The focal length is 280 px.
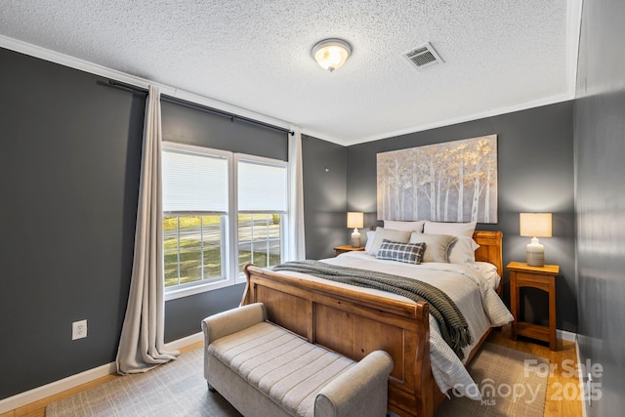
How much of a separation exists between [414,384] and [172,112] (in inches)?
120

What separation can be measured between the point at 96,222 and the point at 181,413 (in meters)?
1.63

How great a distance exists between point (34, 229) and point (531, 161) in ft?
15.4

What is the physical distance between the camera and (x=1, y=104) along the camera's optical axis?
1.93 meters

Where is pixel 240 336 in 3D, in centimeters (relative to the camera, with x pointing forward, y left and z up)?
(206, 54, -96)

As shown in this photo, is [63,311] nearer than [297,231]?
Yes

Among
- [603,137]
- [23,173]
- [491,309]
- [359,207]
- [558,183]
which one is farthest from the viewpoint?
[359,207]

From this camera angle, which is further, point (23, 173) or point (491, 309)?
point (491, 309)

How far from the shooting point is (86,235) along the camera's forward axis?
226 centimetres

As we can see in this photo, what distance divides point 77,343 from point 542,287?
13.7 ft

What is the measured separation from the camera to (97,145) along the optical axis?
2.31m

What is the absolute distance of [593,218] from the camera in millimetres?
1311

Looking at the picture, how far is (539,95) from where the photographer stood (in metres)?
2.89

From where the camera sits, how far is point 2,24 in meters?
1.80

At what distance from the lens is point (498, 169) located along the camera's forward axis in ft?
10.8

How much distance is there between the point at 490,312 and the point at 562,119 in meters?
2.18

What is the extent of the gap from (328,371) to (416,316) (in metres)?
0.62

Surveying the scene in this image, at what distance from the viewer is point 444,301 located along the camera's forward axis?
187cm

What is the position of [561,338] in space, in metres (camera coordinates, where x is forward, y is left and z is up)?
(2.87, -2.59, -1.36)

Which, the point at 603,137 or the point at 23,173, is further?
the point at 23,173

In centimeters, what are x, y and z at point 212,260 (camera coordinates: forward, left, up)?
(313, 114, -59)

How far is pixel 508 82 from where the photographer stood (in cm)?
262

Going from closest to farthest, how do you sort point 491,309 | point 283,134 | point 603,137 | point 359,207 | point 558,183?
point 603,137 < point 491,309 < point 558,183 < point 283,134 < point 359,207
